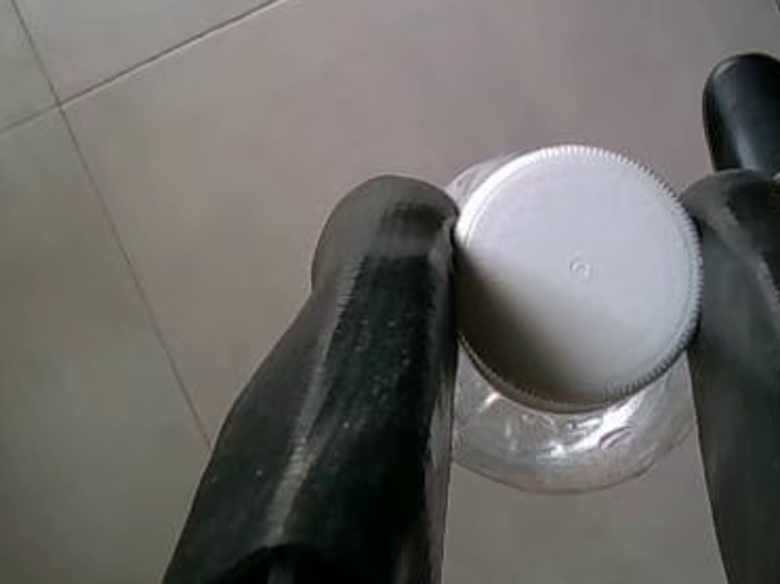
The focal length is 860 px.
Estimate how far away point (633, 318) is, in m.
0.086
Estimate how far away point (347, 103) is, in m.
0.668
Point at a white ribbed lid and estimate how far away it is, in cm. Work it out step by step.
Location: (579, 276)
Edge pixels: (575, 145), (581, 408)
Span in the image = √((581 − 575)² + (408 − 145)²) = 263 px
True span ≈ 2.7 cm
Distance = focal length × true span / span in the image = 860 × 2.7 / 263 = 8.8 cm
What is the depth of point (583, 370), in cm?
8.5
